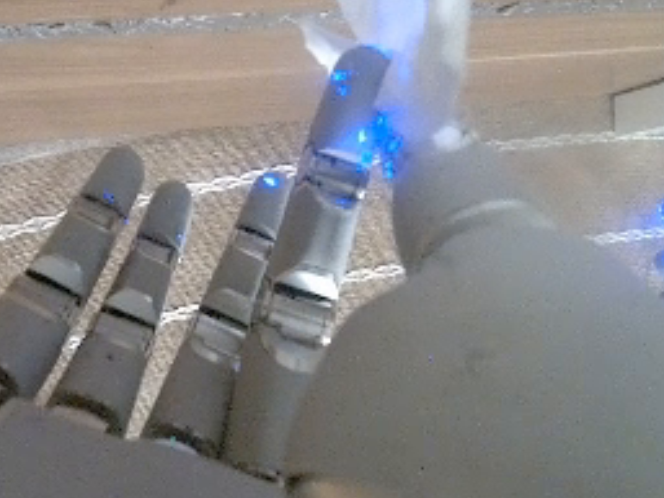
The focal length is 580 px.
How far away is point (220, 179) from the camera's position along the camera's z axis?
0.552 meters

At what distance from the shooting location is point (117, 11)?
0.848ft

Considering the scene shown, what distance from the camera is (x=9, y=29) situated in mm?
254

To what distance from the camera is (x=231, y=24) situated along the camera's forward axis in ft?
0.984

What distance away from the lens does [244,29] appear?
0.311 m

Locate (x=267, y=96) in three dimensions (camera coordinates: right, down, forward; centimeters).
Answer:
(-5.4, -10.8, 45.7)

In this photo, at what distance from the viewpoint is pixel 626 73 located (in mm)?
594

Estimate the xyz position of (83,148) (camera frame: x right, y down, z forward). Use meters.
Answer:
(-0.231, -0.086, 0.510)

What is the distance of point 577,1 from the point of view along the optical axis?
1.193ft

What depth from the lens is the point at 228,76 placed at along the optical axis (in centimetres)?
39.1

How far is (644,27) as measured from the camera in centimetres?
44.5
